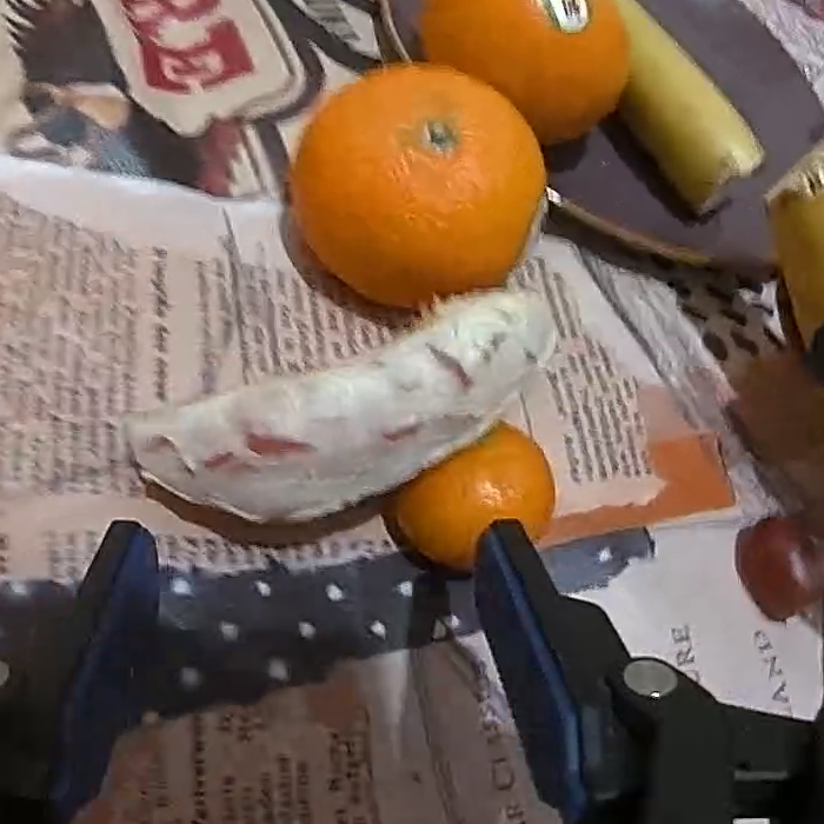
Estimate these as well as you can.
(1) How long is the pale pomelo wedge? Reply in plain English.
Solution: The real-world length of the pale pomelo wedge comes to approximately 8.1 cm.
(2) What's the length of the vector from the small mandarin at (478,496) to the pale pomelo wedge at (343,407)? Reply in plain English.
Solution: Going straight from the small mandarin to the pale pomelo wedge covers 3.6 cm.
